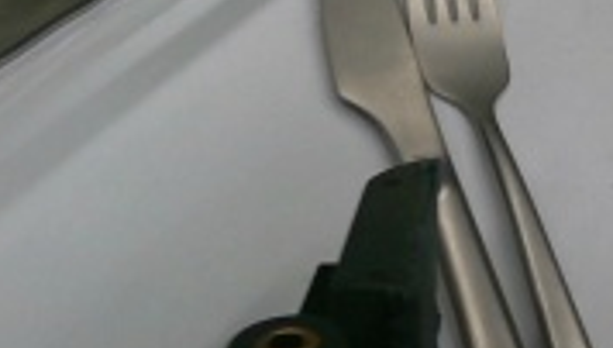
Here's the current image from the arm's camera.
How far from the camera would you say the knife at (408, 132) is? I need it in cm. Roughly 17.1 cm from the viewpoint.
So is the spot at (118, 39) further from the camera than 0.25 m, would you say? no
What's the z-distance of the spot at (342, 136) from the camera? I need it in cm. I'd say 17.5 cm.
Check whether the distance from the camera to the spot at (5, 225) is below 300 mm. yes
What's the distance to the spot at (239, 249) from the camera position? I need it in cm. The depth is 16.0 cm.
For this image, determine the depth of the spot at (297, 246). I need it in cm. The camera is 16.0 cm from the spot at (297, 246).
